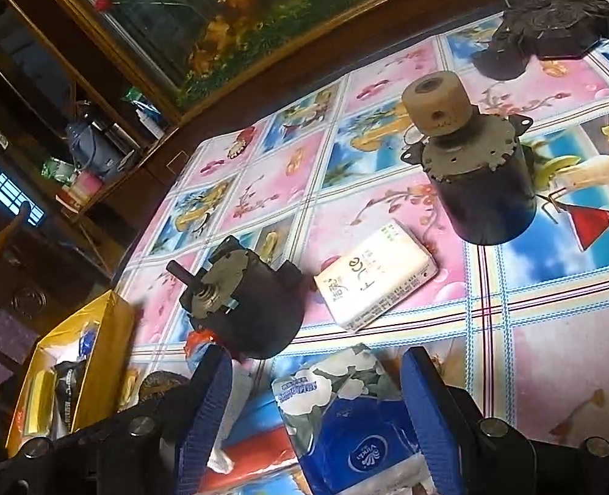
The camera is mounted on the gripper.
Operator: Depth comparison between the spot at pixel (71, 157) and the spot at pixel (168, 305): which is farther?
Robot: The spot at pixel (71, 157) sits farther back.
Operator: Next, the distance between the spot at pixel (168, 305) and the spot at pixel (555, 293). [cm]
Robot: About 37.0 cm, straight-line.
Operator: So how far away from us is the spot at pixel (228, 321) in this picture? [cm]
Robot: Approximately 22.5 cm.
